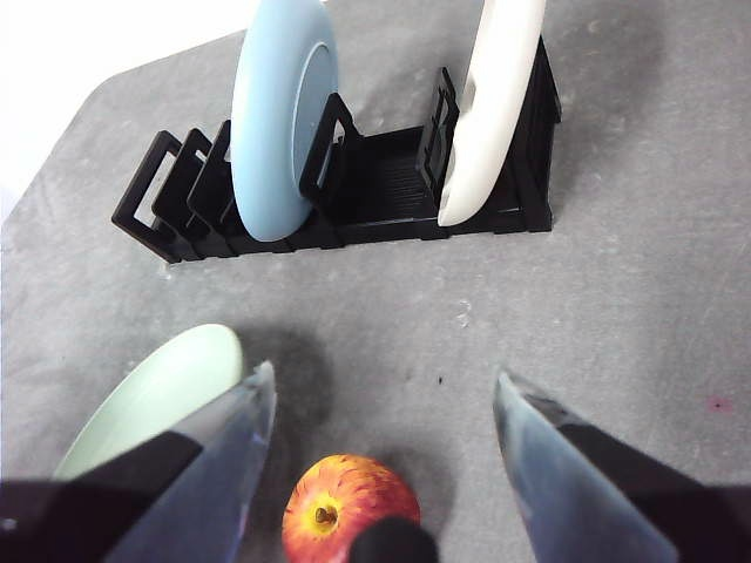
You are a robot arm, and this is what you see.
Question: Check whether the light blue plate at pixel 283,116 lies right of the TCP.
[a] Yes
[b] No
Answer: b

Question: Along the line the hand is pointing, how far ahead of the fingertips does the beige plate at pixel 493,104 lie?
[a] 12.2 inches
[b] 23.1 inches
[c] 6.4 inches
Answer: c

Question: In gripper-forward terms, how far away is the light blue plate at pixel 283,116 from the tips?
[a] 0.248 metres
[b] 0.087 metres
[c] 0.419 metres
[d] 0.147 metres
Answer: a

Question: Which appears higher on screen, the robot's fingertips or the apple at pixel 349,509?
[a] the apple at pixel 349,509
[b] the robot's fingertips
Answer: b

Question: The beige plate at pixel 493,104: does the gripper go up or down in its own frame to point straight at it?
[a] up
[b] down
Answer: a

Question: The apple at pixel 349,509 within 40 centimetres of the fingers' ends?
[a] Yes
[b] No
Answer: a

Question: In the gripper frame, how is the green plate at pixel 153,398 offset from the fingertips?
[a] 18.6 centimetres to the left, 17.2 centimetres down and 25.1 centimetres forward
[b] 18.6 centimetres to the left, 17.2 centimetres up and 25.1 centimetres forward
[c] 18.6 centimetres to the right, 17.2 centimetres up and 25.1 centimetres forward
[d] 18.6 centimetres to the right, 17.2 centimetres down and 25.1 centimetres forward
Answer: a

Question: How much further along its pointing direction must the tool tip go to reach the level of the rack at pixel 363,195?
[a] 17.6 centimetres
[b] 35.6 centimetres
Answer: b

